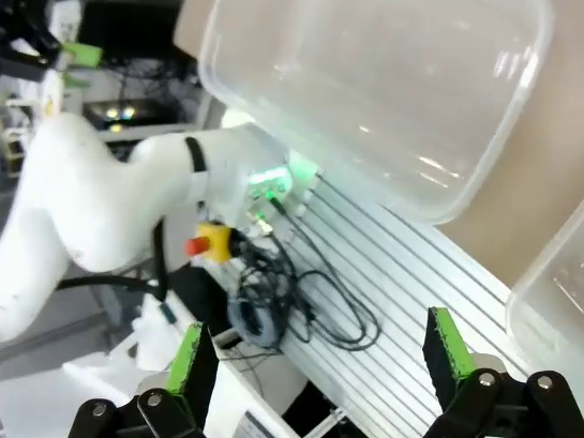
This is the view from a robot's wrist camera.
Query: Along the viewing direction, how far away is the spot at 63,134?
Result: Close to 0.425 metres.
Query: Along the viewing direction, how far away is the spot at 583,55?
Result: Close to 0.244 metres.
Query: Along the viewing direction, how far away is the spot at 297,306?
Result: Close to 0.721 metres.
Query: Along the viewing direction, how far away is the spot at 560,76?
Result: Close to 0.264 metres.
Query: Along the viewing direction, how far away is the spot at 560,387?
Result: Close to 0.080 metres.
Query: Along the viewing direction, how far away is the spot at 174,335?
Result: Close to 0.850 metres.
